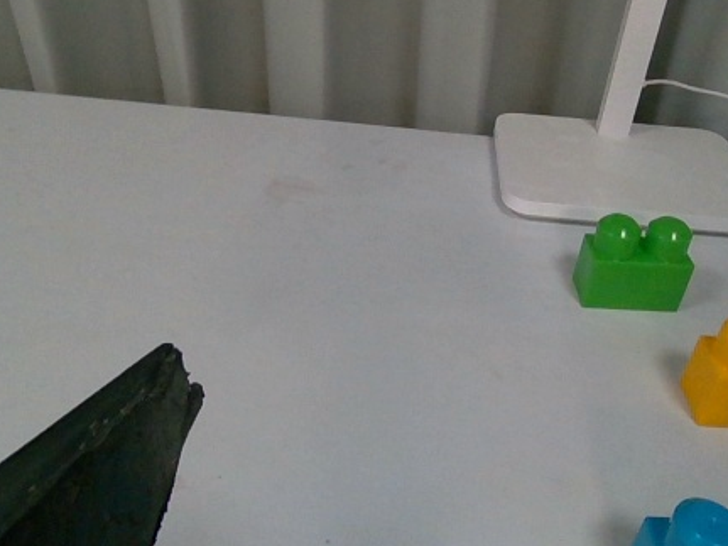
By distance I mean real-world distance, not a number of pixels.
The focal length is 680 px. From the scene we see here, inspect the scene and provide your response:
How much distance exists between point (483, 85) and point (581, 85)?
0.102m

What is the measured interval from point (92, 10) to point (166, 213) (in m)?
0.314

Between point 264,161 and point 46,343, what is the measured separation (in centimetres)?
26.1

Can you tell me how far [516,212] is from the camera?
54.7cm

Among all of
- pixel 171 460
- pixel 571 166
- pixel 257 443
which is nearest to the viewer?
pixel 171 460

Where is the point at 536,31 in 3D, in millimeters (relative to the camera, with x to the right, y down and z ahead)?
(173, -243, 660)

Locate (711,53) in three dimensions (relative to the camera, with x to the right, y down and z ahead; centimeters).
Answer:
(34.1, -21.5, 63.3)

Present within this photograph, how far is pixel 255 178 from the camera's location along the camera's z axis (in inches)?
23.06

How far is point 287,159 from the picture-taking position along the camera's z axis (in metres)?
0.614

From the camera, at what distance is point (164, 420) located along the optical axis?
0.092 metres

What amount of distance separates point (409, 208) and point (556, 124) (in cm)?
20.8

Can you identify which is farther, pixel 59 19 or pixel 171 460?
pixel 59 19

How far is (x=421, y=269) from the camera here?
48.2cm

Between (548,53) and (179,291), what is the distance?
1.471 ft

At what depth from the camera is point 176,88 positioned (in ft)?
2.346

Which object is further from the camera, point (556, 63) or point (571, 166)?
point (556, 63)

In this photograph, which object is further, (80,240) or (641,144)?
(641,144)

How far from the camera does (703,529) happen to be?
0.816 ft

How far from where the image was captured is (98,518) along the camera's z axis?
0.078 m

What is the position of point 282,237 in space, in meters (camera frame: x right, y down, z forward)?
(-0.060, -0.027, 0.511)

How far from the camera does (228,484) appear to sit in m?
0.338

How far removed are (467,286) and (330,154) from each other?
0.224 m

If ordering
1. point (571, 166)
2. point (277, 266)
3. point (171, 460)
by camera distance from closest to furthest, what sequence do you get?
point (171, 460)
point (277, 266)
point (571, 166)
